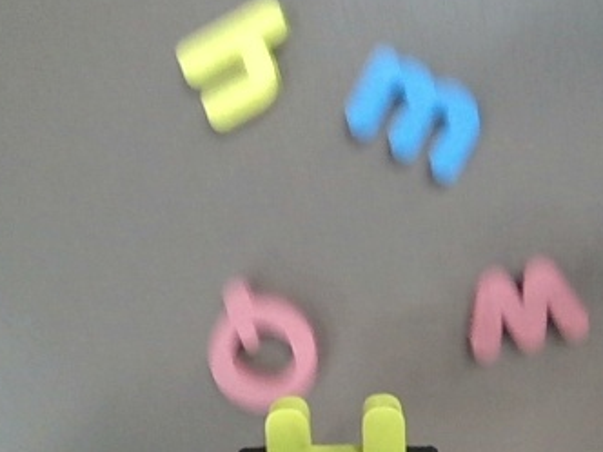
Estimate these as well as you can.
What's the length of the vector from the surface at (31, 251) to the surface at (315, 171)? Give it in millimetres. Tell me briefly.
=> I'd say 91 millimeters.
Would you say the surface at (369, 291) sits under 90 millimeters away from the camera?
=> Nope
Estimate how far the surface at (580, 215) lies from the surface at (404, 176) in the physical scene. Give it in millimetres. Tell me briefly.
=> Roughly 55 millimeters in a straight line.
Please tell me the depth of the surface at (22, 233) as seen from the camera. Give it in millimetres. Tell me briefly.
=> The surface at (22, 233) sits about 227 millimeters away.
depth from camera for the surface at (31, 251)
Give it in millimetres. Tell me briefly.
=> I'd say 228 millimeters.
